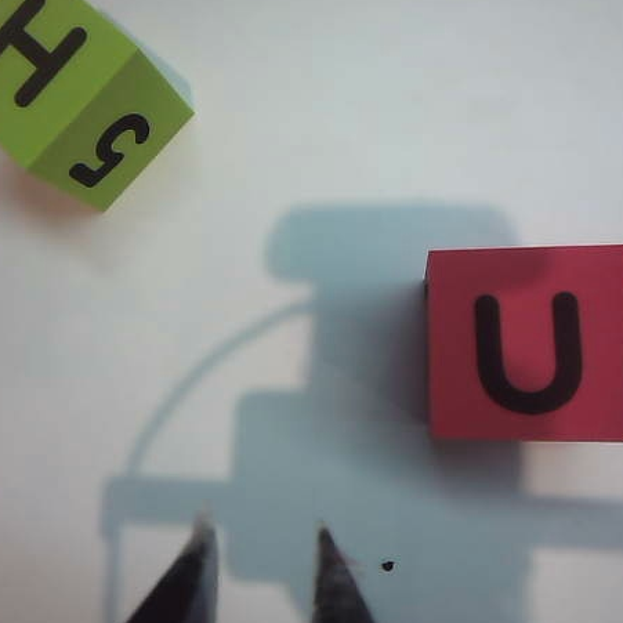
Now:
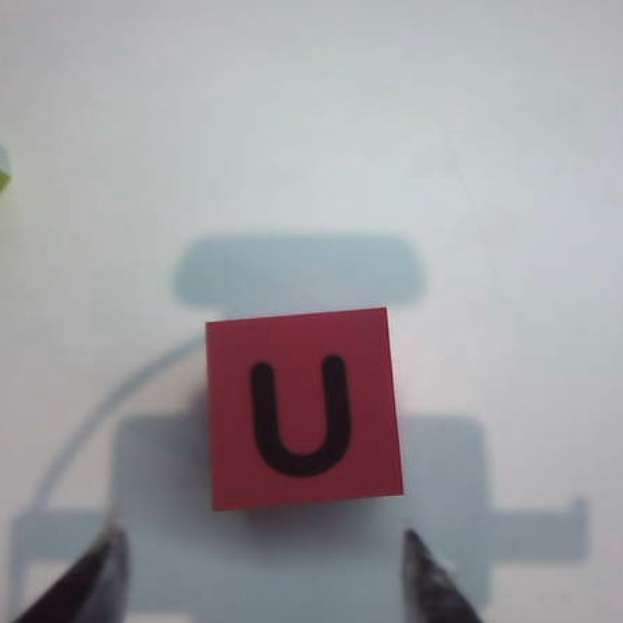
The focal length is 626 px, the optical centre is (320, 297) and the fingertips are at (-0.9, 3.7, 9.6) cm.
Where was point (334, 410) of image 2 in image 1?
[564, 349]
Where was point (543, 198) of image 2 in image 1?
out of view
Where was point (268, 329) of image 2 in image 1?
[496, 261]
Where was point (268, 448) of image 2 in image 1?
[491, 382]
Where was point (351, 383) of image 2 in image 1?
[584, 322]
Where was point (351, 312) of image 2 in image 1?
[587, 248]
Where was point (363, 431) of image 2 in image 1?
[596, 372]
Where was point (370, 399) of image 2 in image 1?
[606, 341]
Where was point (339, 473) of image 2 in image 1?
[568, 413]
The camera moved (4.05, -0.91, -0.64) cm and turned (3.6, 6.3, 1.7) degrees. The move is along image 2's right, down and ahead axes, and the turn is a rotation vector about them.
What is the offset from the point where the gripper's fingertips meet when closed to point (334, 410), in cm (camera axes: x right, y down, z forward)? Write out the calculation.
Same point in image 1: (564, 349)
Lens distortion: small
With the camera's turn undone = (564, 349) rotated by (-3.6, -6.3, -1.7) degrees = (491, 380)
Disparity in x = 491 - 334 = 157 px
Pixels from centre = 491 - 320 = 171 px
Depth = (focal length * move right - pixels from centre * move ahead) / disparity = (626 * 4.05 - 171 * (-0.64)) / 157 = (2535.3 - (-109.44)) / 157 = 2644.74 / 157 = 16.8 cm
Right of the camera = (x - centre x) * depth / focal length = (334 - 320) * 16.8 / 626 = 0.4 cm
Down from the camera = (y - centre y) * depth / focal length = (410 - 297) * 16.8 / 626 = 3.0 cm
Offset = (right, down, depth) - fingertips = (0.4, 3.0, 16.8) - (-0.9, 3.7, 9.6) = (1.3, -0.7, 7.2) cm
Between the fingers? no
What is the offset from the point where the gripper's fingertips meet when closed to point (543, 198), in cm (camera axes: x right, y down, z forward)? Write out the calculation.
Same point in image 1: out of view, so can't triangulate
Depth ~ 23.4 cm
Right of the camera = (x - centre x) * depth / focal length = (543 - 320) * 23.4 / 626 = 8.3 cm
Down from the camera = (y - centre y) * depth / focal length = (198 - 297) * 23.4 / 626 = -3.7 cm
Offset = (right, down, depth) - fingertips = (8.3, -3.7, 23.4) - (-0.9, 3.7, 9.6) = (9.2, -7.4, 13.8) cm
Between the fingers? no
